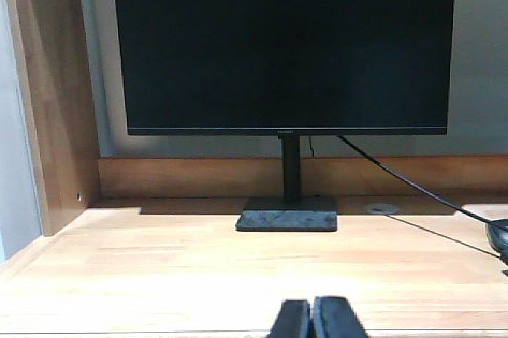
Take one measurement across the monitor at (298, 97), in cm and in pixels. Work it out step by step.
Physical size ≈ 54.2 cm
Edge pixels: (125, 97), (448, 97)
Size in the image = 448 − 125 = 323 px
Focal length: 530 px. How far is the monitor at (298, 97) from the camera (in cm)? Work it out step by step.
Distance from the camera = focal length × physical size / size in the image = 530 × 54.2 / 323 = 88.9 cm
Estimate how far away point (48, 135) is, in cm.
87.2
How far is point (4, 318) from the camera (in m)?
0.625
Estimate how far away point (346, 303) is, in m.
0.113
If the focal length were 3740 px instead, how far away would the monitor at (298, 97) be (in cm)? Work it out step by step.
Distance from the camera = focal length × physical size / size in the image = 3740 × 54.2 / 323 = 627.6 cm
